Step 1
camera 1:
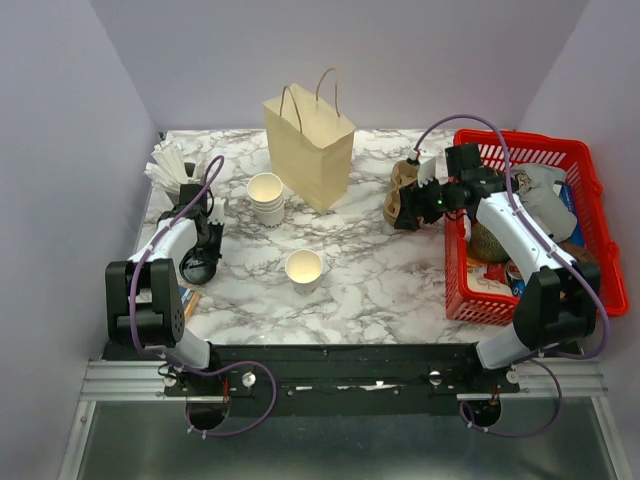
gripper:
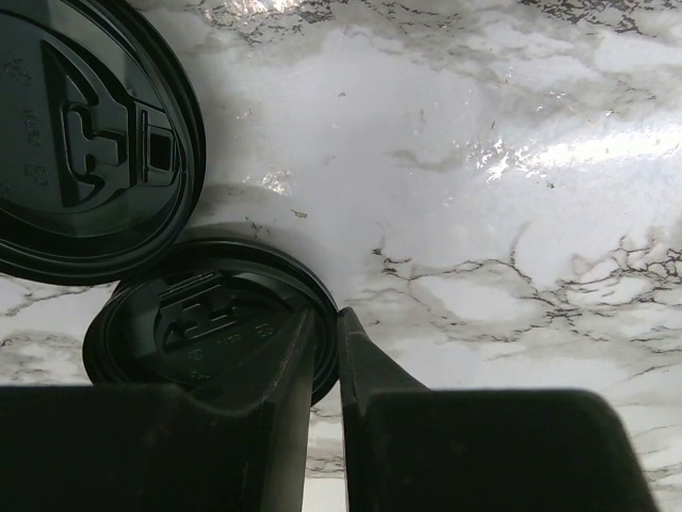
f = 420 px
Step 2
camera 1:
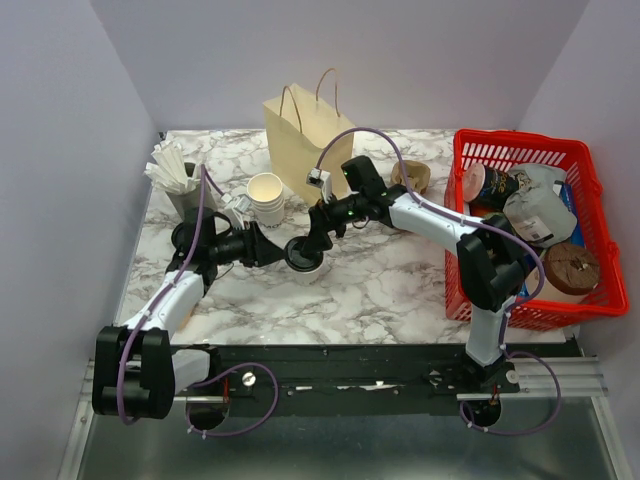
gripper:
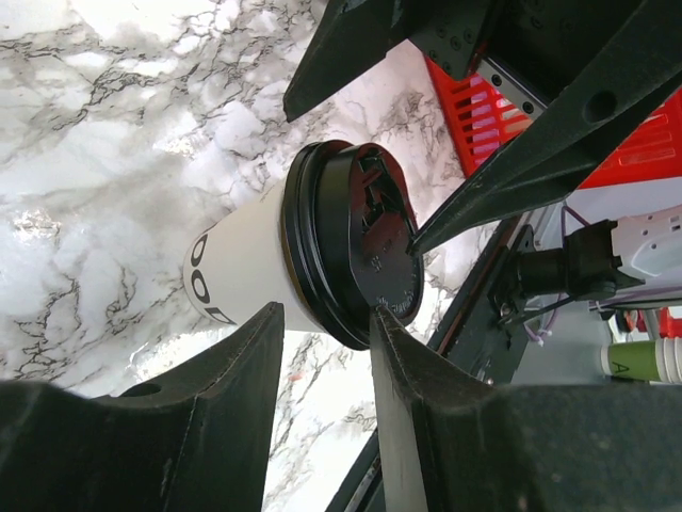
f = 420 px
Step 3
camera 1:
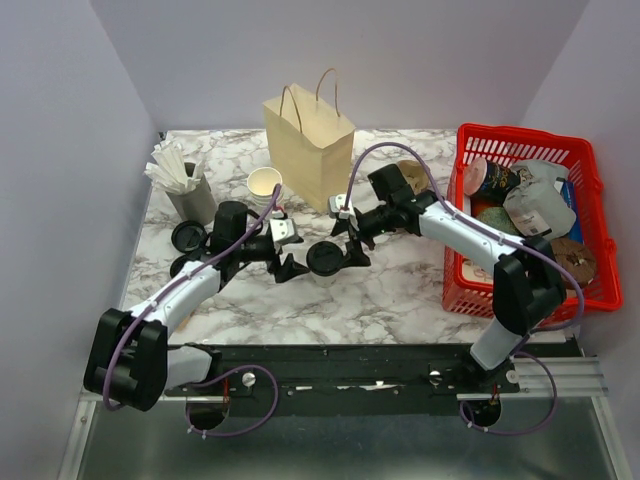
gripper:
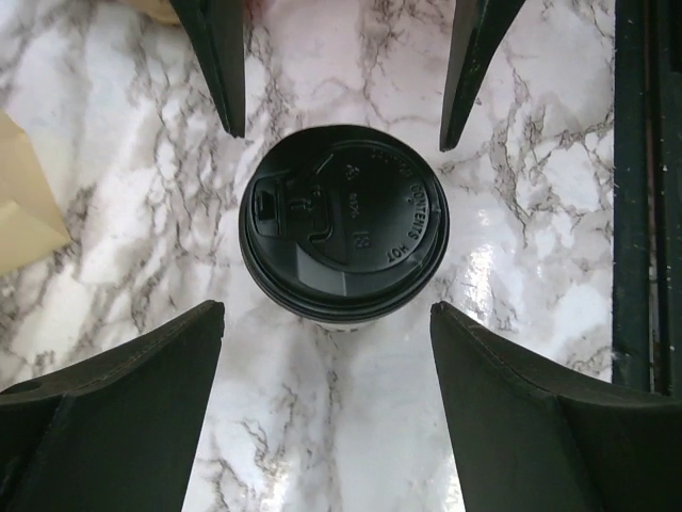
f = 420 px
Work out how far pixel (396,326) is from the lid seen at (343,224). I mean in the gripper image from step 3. 12.5 cm
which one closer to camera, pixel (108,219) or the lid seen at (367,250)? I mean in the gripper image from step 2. The lid seen at (367,250)
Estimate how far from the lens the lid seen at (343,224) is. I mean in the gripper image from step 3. 16.8 cm
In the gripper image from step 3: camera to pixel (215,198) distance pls 30.5 cm
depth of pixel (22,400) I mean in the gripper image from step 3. 6.5 cm
